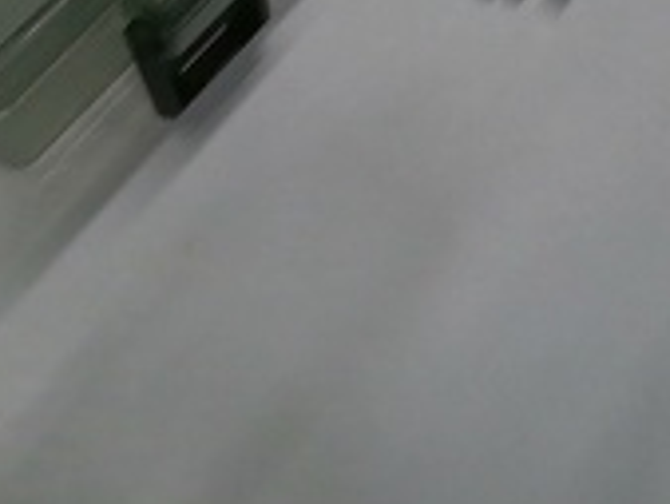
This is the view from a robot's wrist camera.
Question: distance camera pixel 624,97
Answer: Pixel 624,97 sits about 17.0 centimetres away.

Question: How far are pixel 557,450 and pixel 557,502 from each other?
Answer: Roughly 0.9 centimetres.

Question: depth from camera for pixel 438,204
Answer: I'd say 15.8 centimetres.

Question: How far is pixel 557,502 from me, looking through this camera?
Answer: Depth: 14.9 centimetres.

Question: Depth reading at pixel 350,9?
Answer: 16.4 centimetres, roughly.

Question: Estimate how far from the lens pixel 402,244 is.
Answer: Around 15.5 centimetres.

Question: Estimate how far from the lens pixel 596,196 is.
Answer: About 16.4 centimetres.

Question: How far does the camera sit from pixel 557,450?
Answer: It's about 15.1 centimetres away.

